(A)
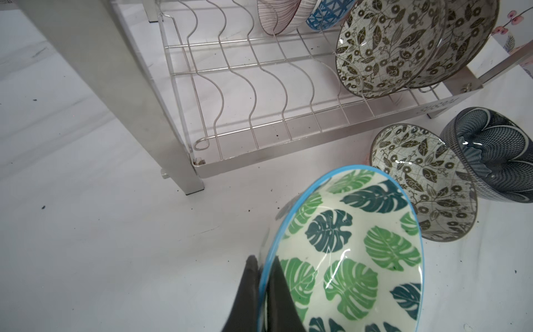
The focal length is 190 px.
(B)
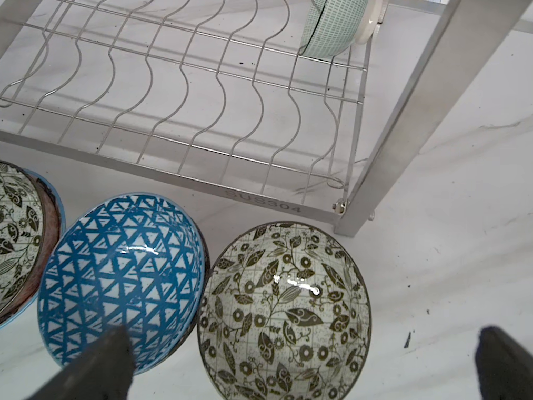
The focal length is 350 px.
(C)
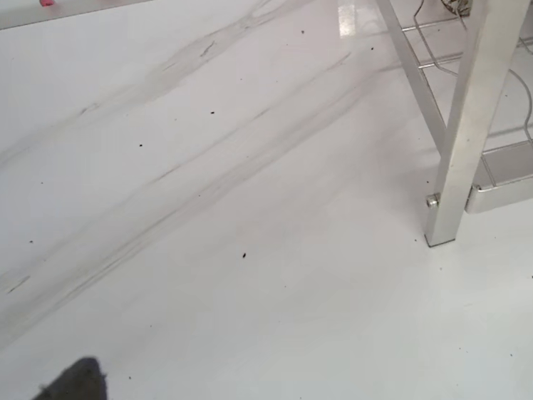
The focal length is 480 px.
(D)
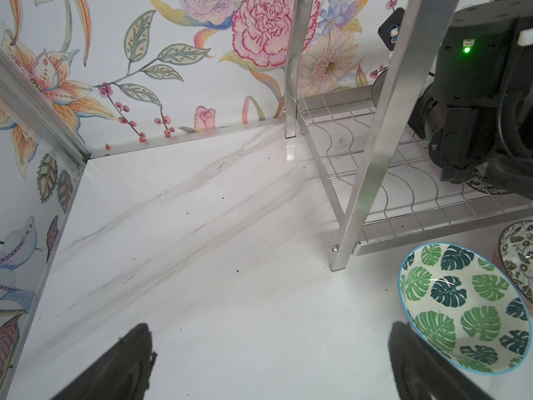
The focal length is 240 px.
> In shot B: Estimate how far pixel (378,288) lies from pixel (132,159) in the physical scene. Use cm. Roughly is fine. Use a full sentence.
Measured point to point, pixel (132,159) and pixel (378,288) are 27 cm apart.
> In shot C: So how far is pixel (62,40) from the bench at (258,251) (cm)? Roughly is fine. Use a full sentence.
Between pixel (62,40) and the bench at (258,251), the distance is 30 cm.
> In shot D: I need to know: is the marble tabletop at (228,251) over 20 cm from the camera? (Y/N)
Y.
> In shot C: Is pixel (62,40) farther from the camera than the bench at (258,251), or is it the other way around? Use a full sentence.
In terms of distance to the camera, between pixel (62,40) and the bench at (258,251) the larger belongs to pixel (62,40).
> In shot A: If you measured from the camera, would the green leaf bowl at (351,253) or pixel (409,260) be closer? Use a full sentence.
Weighing the green leaf bowl at (351,253) against pixel (409,260) for camera distance, the nearer is pixel (409,260).
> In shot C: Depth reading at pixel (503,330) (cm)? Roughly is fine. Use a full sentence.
Relative to the camera, pixel (503,330) sits at a depth of 31 cm.
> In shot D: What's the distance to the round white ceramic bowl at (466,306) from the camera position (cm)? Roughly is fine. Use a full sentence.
The scene depth at the round white ceramic bowl at (466,306) is 28 cm.
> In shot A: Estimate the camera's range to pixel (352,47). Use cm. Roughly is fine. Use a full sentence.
The camera is separated from pixel (352,47) by 26 cm.
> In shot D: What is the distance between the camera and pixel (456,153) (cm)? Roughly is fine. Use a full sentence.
Pixel (456,153) sits 23 cm from the camera.
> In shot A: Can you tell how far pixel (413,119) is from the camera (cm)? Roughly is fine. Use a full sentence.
Pixel (413,119) has a depth from the camera of 29 cm.
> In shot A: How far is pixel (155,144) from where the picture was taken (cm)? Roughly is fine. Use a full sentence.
Relative to the camera, pixel (155,144) sits at a depth of 11 cm.
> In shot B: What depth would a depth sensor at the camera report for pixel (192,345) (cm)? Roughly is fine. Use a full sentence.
Pixel (192,345) has a depth from the camera of 32 cm.
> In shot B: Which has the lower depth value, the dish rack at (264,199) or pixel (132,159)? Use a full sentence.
Between the dish rack at (264,199) and pixel (132,159), the one more in the foreground is the dish rack at (264,199).
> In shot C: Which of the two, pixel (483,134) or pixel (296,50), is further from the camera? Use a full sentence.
As for pixel (483,134) and pixel (296,50), the farther away is pixel (296,50).
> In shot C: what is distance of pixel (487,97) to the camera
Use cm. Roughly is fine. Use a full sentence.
The distance from the camera to pixel (487,97) is 20 cm.
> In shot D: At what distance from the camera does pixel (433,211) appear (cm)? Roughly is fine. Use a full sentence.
Measured from the camera, pixel (433,211) is 32 cm away.
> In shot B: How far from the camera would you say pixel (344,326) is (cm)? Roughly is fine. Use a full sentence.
Looking through the camera, pixel (344,326) is about 28 cm away.
